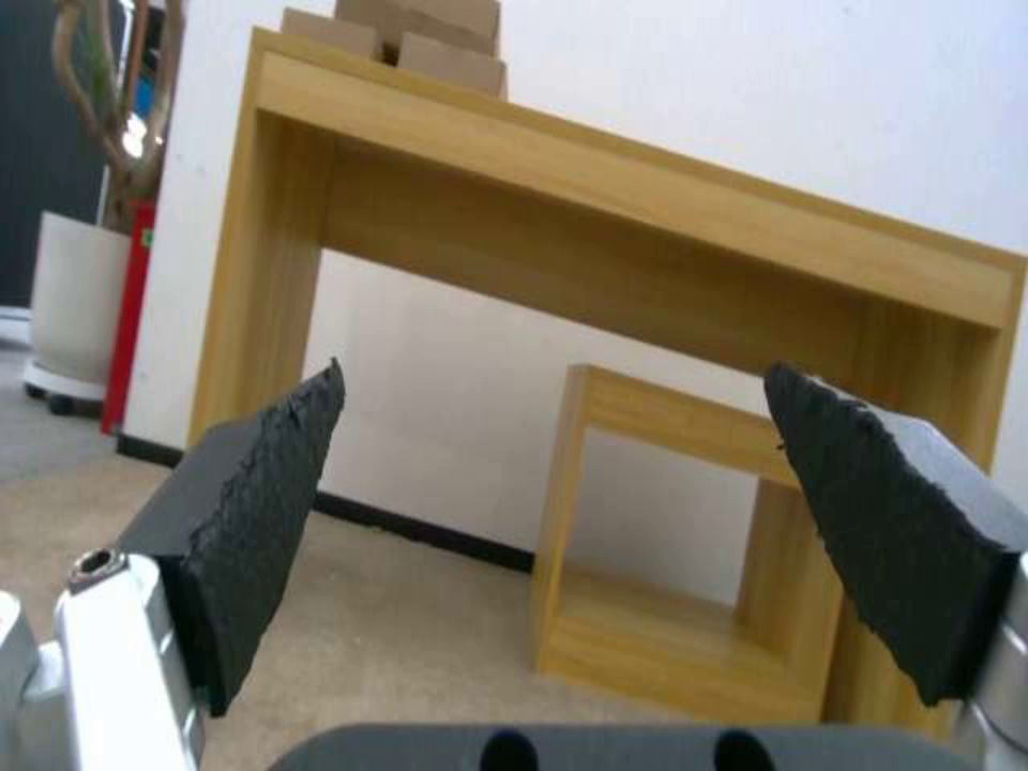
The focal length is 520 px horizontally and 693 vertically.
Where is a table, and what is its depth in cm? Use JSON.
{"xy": [644, 215], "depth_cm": 91.0}
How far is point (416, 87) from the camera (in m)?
0.904
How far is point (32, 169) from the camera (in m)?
2.163
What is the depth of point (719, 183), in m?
0.911
